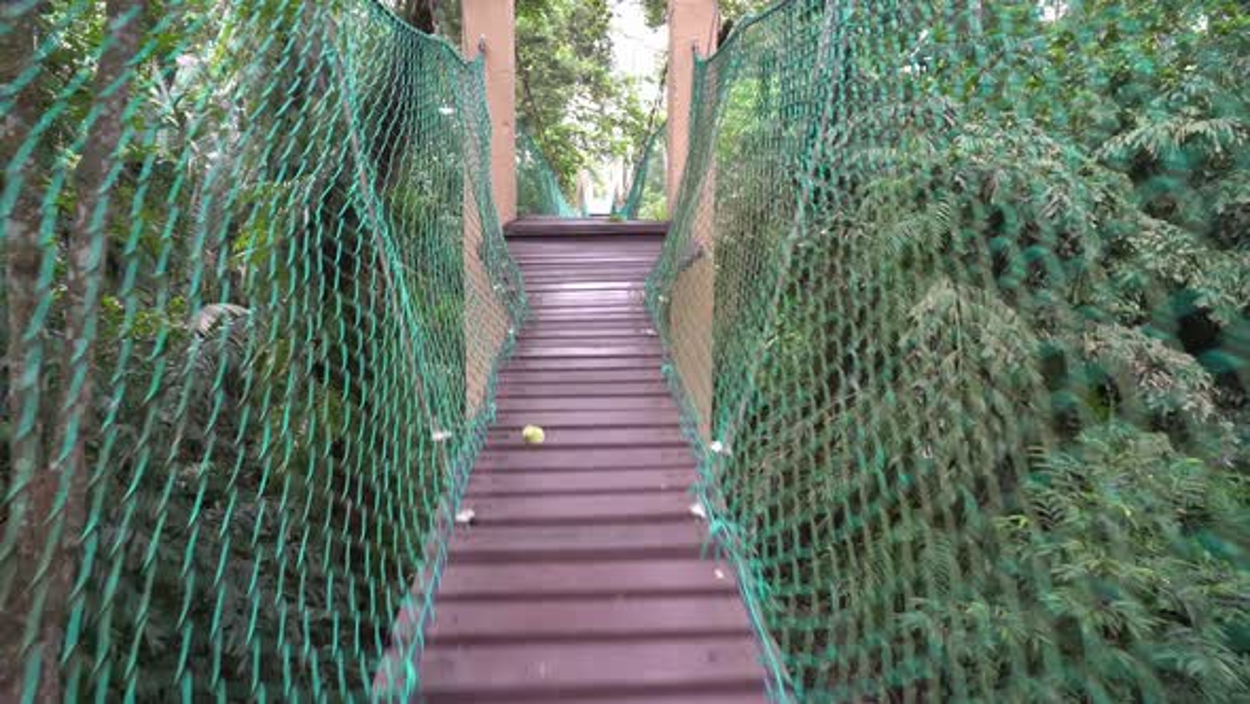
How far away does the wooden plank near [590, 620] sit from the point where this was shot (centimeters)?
169 centimeters

